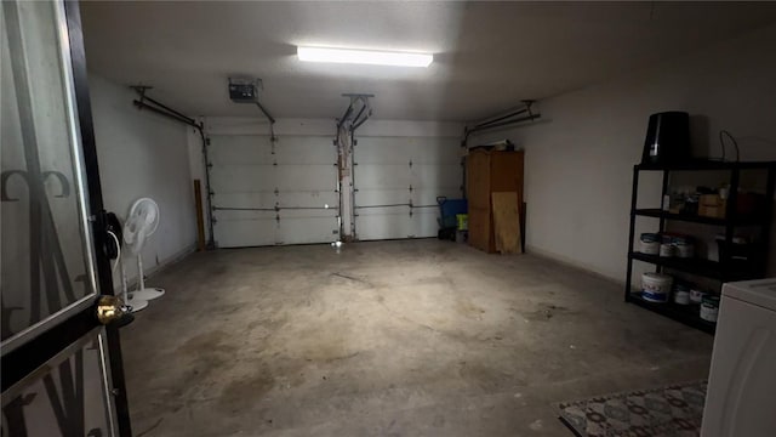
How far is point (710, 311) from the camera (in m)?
2.778
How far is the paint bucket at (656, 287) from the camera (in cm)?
319.0
